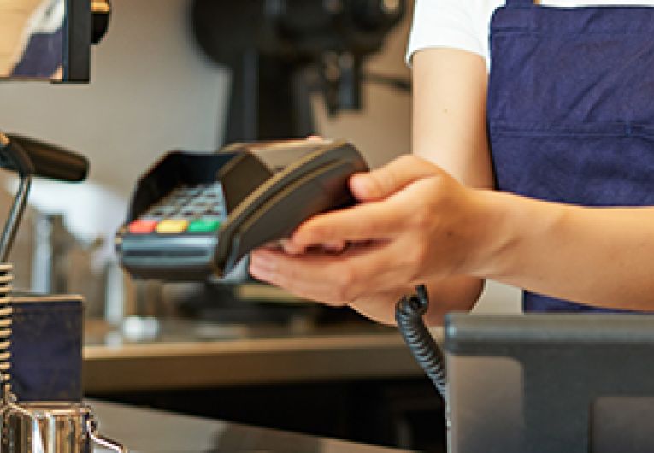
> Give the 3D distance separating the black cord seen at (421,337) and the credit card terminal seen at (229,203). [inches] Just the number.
12.0
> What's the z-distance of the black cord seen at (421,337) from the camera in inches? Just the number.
50.3
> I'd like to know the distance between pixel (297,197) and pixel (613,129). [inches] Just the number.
21.3
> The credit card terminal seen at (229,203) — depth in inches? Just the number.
40.0
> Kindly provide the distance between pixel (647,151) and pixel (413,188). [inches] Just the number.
19.3
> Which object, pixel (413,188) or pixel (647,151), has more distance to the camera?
pixel (647,151)
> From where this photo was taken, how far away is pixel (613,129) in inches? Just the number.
58.0
